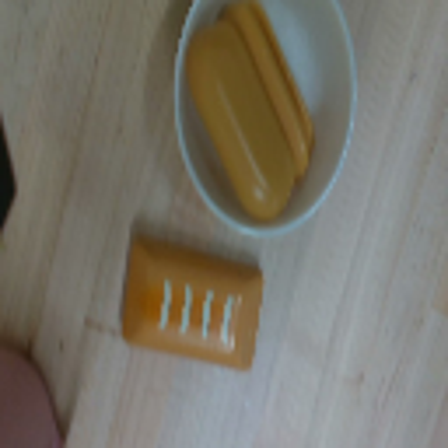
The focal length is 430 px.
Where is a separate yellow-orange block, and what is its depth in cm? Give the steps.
Position in the image: (194, 306)
Opposite edges: (128, 287), (257, 318)
Size in the image = √((257 − 128)² + (318 − 287)²) = 133 px
True size ≈ 9.0 cm
Depth = focal length × true size / size in the image = 430 × 9.0 / 133 = 29.1 cm
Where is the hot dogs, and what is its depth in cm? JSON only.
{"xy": [250, 106], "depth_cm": 26.7}
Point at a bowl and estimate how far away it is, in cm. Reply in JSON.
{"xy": [334, 106], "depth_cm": 29.5}
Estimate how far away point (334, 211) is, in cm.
31.8
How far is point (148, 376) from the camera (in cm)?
31.7
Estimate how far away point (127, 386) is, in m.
0.317
